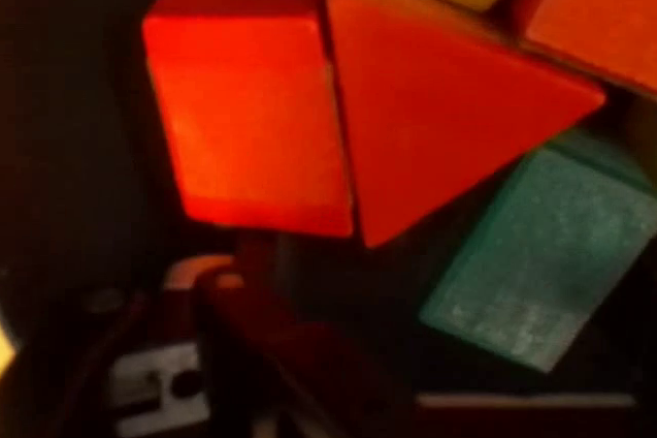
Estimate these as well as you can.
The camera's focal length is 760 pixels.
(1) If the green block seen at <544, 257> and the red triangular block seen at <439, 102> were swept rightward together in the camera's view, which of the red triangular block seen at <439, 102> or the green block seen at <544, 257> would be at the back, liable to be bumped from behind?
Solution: The red triangular block
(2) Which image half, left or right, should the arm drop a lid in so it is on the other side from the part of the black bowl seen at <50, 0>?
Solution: Right
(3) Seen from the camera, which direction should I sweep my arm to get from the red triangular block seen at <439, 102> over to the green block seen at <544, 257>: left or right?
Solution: Right
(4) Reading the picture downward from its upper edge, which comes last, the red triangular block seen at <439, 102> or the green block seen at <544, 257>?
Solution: The green block
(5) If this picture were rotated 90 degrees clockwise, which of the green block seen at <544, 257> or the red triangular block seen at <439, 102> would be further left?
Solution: The green block
